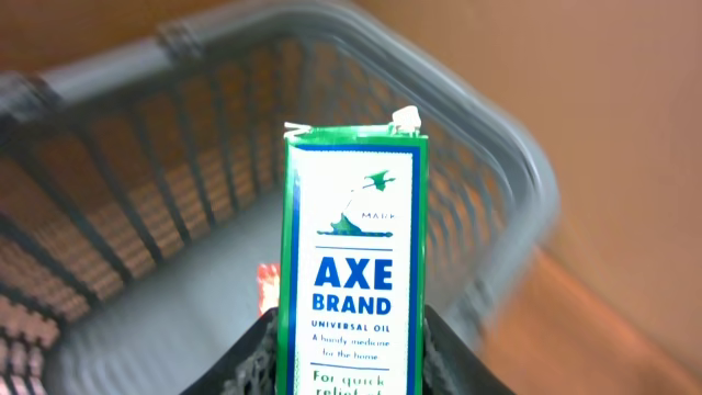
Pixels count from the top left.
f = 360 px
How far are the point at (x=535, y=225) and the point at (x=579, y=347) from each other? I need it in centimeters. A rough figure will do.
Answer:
39 cm
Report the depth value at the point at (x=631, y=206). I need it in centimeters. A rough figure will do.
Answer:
47 cm
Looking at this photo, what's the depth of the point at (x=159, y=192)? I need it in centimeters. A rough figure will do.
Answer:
35 cm
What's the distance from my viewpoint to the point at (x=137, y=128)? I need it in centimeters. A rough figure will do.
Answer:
29 cm
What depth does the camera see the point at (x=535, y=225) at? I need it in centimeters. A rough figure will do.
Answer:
24 cm
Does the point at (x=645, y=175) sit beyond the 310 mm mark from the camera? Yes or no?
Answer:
Yes
